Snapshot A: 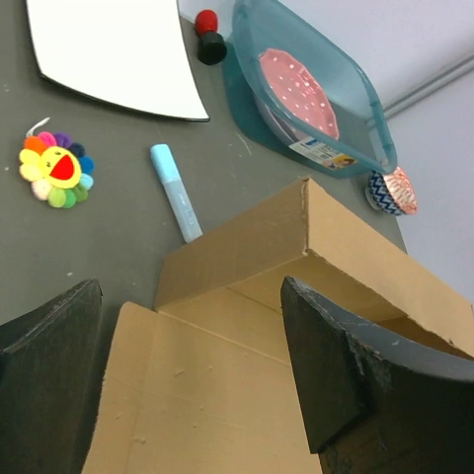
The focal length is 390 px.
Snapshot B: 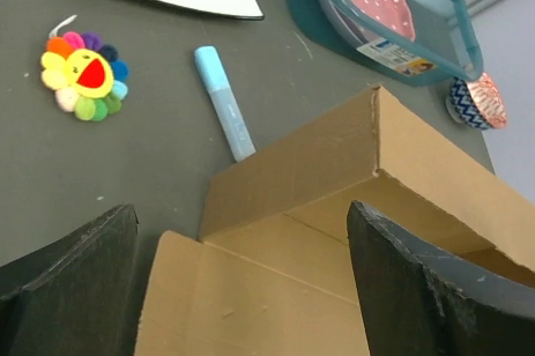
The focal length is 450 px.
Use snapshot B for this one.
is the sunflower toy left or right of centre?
left
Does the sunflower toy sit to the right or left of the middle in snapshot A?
left
